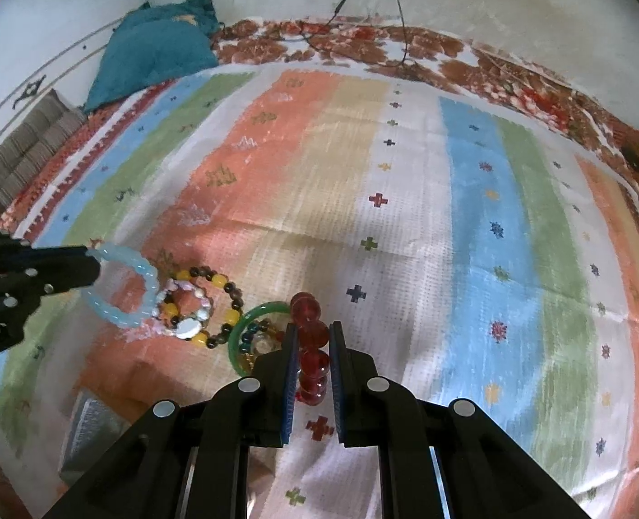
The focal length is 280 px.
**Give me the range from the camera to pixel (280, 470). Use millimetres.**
Approximately 158 mm.

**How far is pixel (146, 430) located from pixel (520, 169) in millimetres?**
485 mm or so.

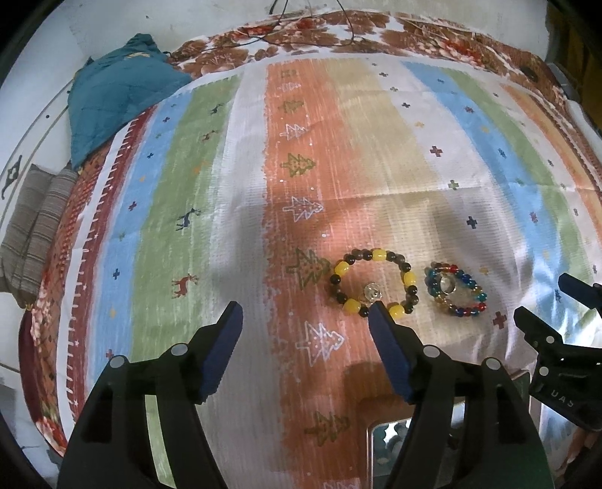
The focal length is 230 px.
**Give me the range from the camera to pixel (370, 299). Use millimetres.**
Approximately 197 mm.

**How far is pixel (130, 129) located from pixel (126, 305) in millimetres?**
436 mm or so.

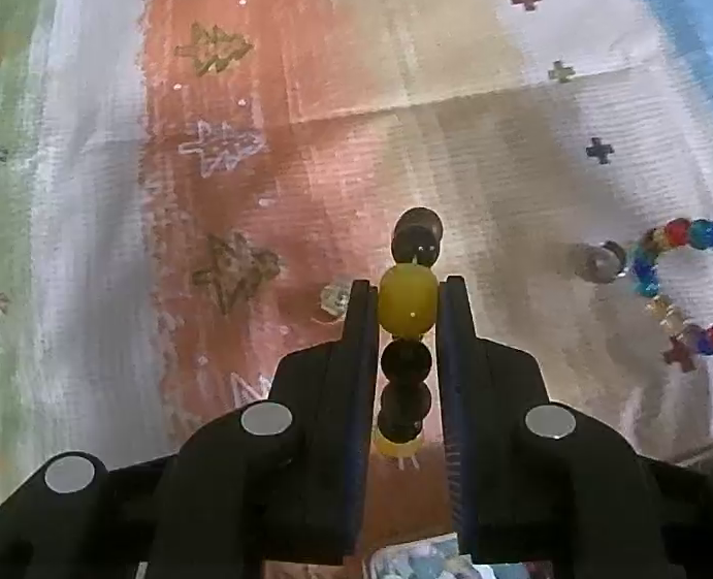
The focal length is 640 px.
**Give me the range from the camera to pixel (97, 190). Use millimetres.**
Approximately 296 mm.

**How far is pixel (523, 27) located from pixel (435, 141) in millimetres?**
98 mm or so.

